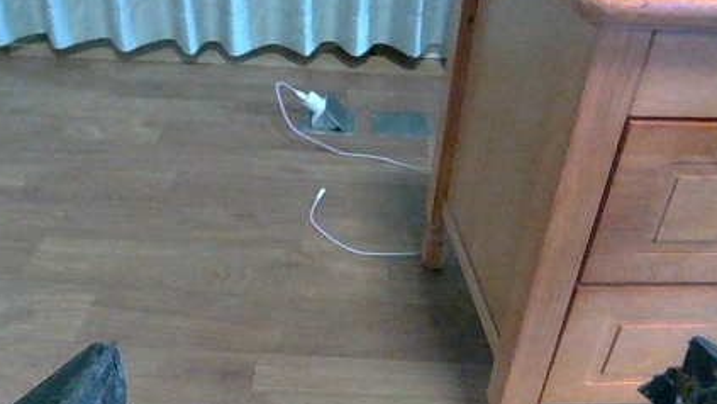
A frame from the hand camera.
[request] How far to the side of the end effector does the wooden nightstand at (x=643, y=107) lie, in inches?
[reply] Estimate: 8.4 inches right.
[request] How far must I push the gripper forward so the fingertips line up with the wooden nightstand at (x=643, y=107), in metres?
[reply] 0.375 metres forward.
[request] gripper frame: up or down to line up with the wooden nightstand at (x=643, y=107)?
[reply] You'd move down.
